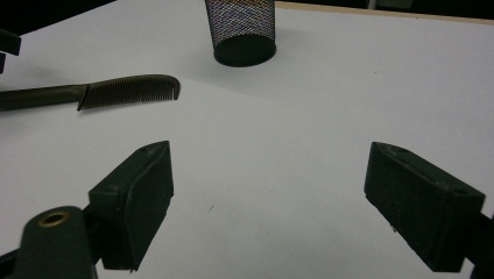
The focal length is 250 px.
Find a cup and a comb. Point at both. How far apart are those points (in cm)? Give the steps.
Cup: pixel (240, 19), depth ≈ 27.1 cm
Comb: pixel (145, 88), depth ≈ 28.5 cm
Difference in the image plane ≈ 13.0 cm
Depth difference = 28.5 − 27.1 = 1.4 cm
Total distance = √(difference in the image plane² + depth difference²) = √(13.0² + 1.4²) = 13.1 cm
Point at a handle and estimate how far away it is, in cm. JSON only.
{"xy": [39, 97], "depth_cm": 27.8}
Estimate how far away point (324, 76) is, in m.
0.279
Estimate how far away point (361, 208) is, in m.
0.165
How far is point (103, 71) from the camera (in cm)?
33.5
